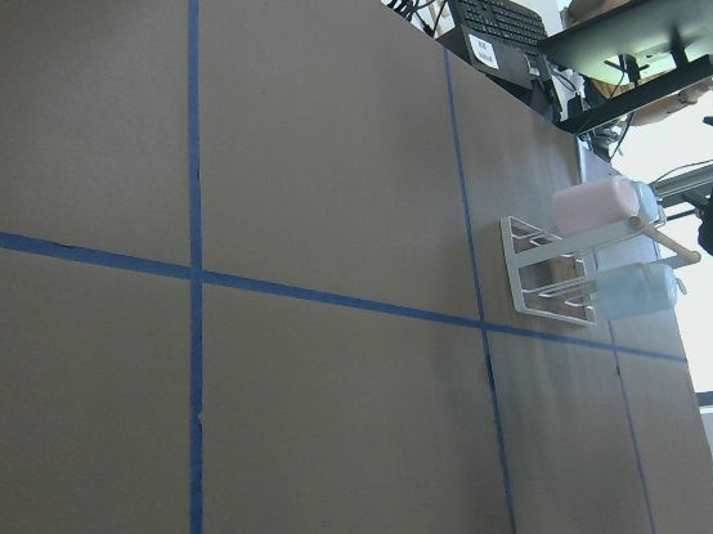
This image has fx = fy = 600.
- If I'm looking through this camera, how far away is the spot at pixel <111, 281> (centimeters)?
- 39.0 cm.
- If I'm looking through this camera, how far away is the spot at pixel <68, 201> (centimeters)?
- 38.3 cm.
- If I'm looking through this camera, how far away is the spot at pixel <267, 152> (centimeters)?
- 52.8 cm.
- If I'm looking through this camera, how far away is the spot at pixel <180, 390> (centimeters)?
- 40.6 cm.
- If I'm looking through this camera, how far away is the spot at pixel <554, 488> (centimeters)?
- 73.8 cm.
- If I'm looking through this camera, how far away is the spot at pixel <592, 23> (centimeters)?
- 98.2 cm.
